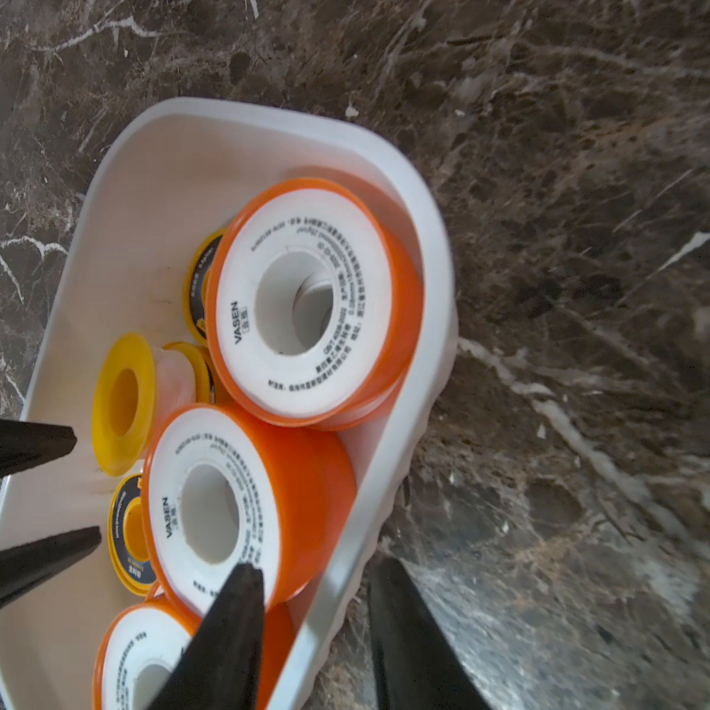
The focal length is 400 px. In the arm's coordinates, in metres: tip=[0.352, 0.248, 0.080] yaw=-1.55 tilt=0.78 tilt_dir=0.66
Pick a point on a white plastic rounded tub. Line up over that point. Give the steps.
White plastic rounded tub: at (200, 154)
Going straight down, the gripper lands at: (323, 576)
Gap right in the image ≈ -0.064 m
Gap up in the image ≈ 0.132 m
Image right, in the arm's axes = (cos(yaw), sin(yaw)) = (cos(-1.55), sin(-1.55)) = (0.021, -1.000)
Image up, in the arm's axes = (-sin(yaw), cos(yaw)) = (1.000, 0.021)
Move = gap right · image right + gap up · image up = -0.064 · (0.021, -1.000) + 0.132 · (1.000, 0.021) = (0.131, 0.067) m
Goal = tip + move = (0.352, 0.248) + (0.131, 0.067) = (0.483, 0.315) m
Distance to move = √(0.131² + 0.067²) = 0.147 m
Lined up already (within 0.02 m)? 0.147 ≥ 0.02, so no
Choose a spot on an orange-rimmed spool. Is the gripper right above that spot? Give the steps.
Orange-rimmed spool: at (315, 292)
Going straight down, the gripper lands at: (323, 576)
Gap right in the image ≈ -0.016 m
Gap up in the image ≈ 0.075 m
Image right, in the arm's axes = (cos(yaw), sin(yaw)) = (cos(-1.55), sin(-1.55)) = (0.021, -1.000)
Image up, in the arm's axes = (-sin(yaw), cos(yaw)) = (1.000, 0.021)
Move = gap right · image right + gap up · image up = -0.016 · (0.021, -1.000) + 0.075 · (1.000, 0.021) = (0.075, 0.018) m
Goal = tip + move = (0.352, 0.248) + (0.075, 0.018) = (0.427, 0.266) m
Distance to move = √(0.075² + 0.018²) = 0.077 m
Lined up (within 0.02 m)? 0.077 ≥ 0.02, so no
